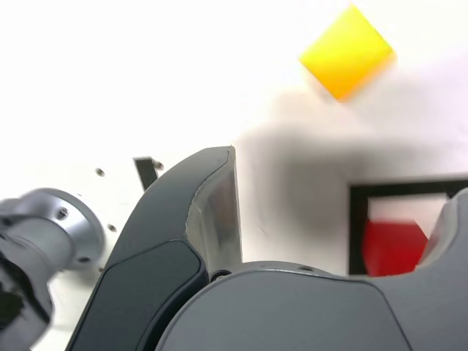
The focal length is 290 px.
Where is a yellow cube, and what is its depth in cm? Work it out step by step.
Location: (352, 53)
Edges: (325, 32), (370, 78)
Size in the image = sqrt((370 - 325)^2 + (78 - 32)^2) = 64 px
Physical size ≈ 3.8 cm
Distance = focal length * physical size / size in the image = 290 * 3.8 / 64 = 17.2 cm
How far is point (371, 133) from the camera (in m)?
0.223
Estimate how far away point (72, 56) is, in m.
0.238
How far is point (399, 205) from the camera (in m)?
0.245
